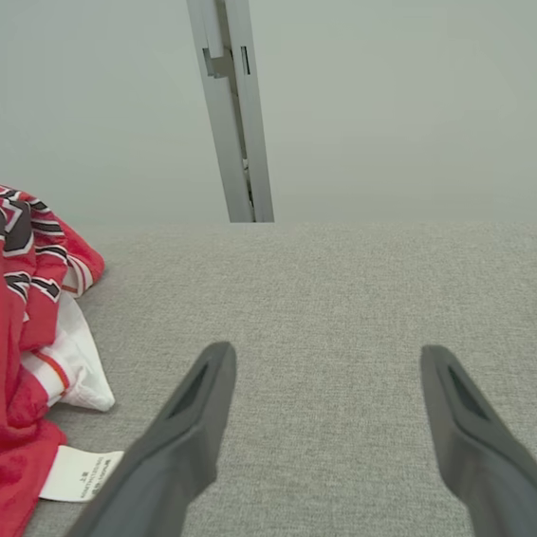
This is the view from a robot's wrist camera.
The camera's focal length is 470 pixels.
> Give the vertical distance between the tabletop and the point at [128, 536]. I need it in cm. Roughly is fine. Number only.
13
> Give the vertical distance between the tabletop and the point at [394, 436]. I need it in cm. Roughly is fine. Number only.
0
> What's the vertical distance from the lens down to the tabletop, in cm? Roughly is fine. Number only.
19
